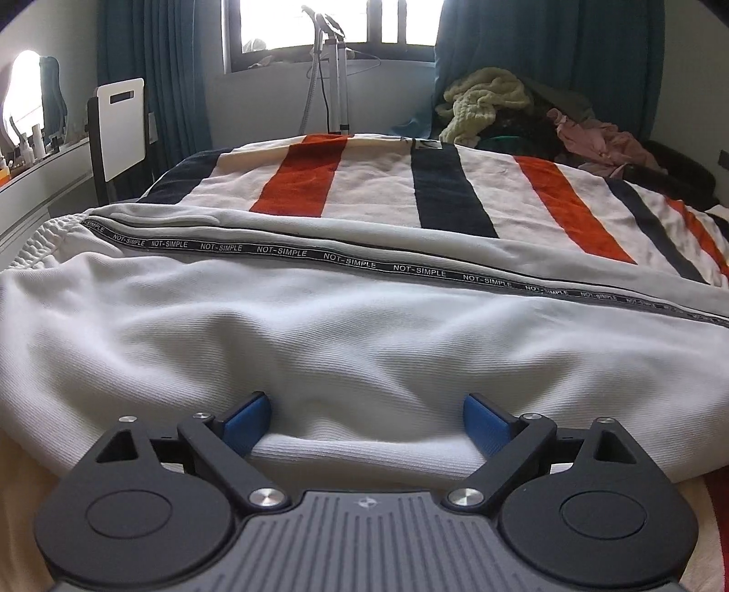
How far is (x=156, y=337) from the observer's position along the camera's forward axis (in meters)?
0.157

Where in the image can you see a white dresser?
(32, 182)

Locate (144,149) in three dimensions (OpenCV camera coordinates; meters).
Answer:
(-0.921, -0.686, 1.060)

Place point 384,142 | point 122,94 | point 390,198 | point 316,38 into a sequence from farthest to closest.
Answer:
1. point 316,38
2. point 122,94
3. point 384,142
4. point 390,198

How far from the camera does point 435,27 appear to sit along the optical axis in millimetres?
1222

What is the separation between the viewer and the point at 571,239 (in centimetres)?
36.9

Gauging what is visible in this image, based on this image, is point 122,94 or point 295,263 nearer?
point 295,263

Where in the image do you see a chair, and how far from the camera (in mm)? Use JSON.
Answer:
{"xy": [121, 128], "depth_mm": 866}

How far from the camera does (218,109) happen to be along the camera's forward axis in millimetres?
1406

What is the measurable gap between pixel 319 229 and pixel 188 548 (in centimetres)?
25.3

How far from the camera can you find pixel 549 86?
1.130 metres

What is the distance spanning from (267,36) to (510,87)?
4.042 feet

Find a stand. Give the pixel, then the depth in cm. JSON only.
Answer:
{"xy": [335, 78], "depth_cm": 128.3}

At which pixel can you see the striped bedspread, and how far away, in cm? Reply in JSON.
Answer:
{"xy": [378, 191], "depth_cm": 43.4}

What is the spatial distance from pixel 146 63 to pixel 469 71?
5.254 ft

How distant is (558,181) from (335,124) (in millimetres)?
1229

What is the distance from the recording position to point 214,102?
1.382 metres

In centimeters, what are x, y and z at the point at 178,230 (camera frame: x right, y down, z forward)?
(-16.6, -7.4, 25.8)

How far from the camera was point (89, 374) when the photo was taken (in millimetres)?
131

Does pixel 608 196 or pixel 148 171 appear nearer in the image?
pixel 608 196

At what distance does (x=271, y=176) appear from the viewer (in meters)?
0.455
